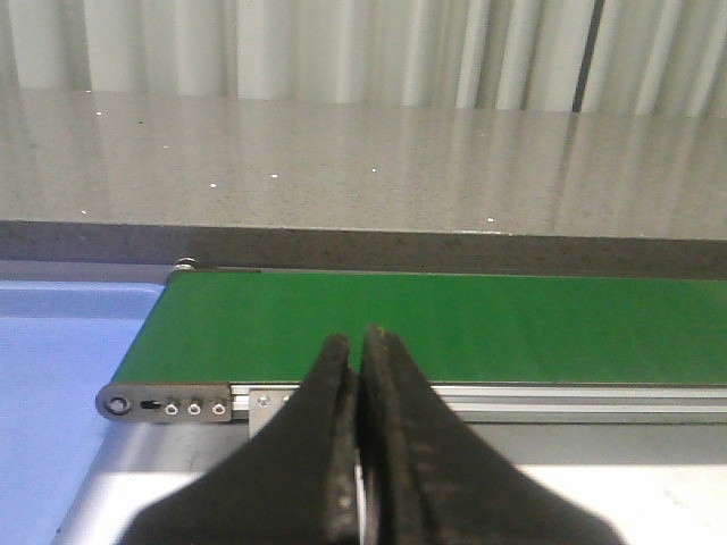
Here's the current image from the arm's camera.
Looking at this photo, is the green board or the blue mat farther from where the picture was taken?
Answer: the blue mat
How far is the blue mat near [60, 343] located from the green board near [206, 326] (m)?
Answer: approximately 0.177 meters
